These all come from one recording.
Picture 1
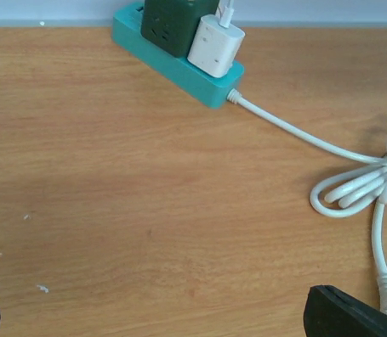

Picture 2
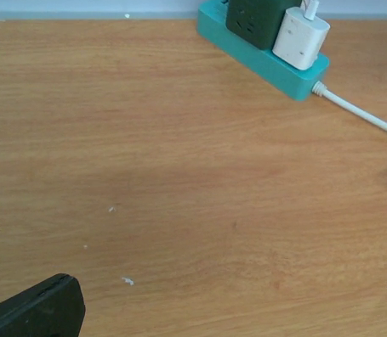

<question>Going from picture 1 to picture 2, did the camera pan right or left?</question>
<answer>left</answer>
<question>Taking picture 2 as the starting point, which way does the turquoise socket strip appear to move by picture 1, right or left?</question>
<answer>left</answer>
